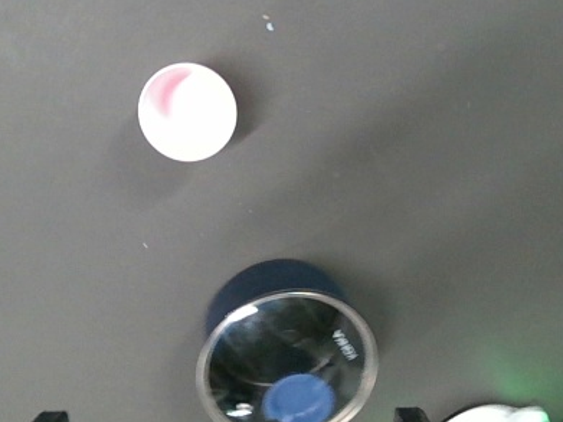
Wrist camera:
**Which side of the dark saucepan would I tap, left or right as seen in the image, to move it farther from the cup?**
Left.

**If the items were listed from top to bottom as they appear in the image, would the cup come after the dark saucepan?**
No.

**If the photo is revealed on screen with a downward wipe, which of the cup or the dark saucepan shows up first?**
The cup.

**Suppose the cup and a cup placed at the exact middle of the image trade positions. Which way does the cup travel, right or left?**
Right.

